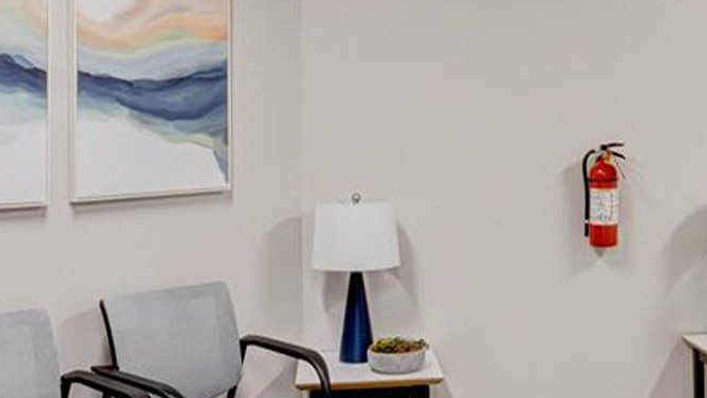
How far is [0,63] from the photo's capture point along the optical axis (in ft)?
7.74

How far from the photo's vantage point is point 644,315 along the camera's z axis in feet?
10.8

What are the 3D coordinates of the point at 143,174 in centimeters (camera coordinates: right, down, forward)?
(-53, -6, 267)

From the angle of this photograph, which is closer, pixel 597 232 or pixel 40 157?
pixel 40 157

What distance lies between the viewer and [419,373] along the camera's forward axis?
9.08ft

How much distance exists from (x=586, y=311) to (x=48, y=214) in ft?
5.49

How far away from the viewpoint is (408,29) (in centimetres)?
320

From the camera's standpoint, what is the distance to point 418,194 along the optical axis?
3198 mm

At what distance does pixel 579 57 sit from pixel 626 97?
0.20m

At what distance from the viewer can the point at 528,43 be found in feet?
10.7

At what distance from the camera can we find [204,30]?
284 cm

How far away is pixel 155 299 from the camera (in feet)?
8.51

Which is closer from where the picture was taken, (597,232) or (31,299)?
(31,299)

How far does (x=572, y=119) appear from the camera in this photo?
10.7 feet

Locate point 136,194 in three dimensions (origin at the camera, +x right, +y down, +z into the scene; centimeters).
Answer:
(-54, -1, 265)

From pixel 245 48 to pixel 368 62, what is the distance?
1.31ft

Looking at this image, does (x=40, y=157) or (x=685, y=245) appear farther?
(x=685, y=245)

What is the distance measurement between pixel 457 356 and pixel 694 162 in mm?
974

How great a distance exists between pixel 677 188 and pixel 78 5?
74.2 inches

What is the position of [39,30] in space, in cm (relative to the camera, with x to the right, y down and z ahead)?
(-72, -38, 245)

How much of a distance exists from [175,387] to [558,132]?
1443mm
